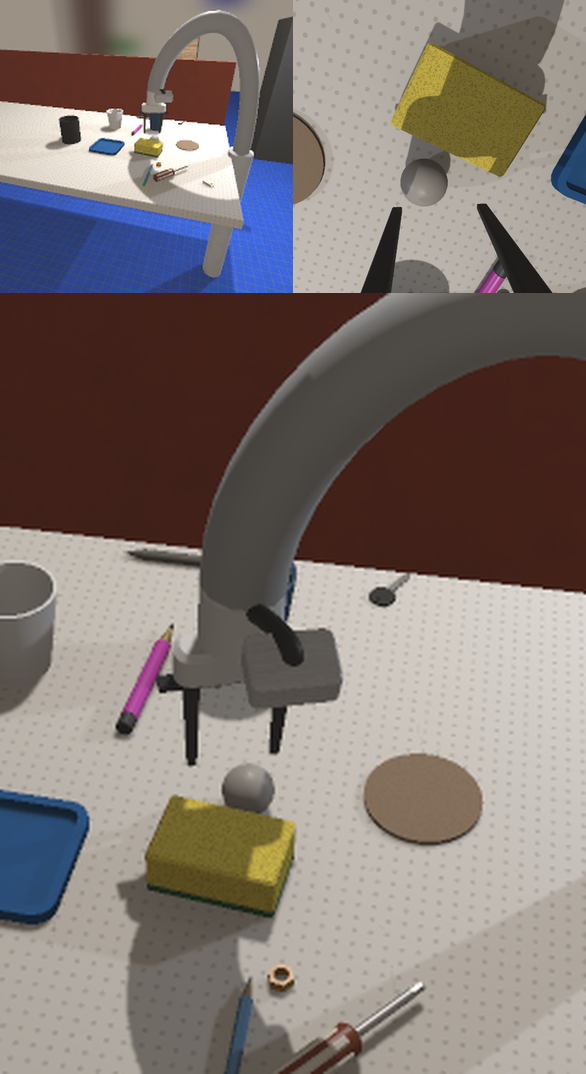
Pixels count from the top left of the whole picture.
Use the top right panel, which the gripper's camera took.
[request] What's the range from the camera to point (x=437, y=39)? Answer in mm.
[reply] approx. 190 mm
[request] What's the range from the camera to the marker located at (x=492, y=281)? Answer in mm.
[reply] approx. 245 mm
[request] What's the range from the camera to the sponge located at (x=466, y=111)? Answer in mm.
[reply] approx. 169 mm
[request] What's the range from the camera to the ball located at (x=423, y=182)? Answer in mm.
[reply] approx. 181 mm
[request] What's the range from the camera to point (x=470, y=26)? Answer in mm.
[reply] approx. 191 mm
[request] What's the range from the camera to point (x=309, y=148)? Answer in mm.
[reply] approx. 198 mm
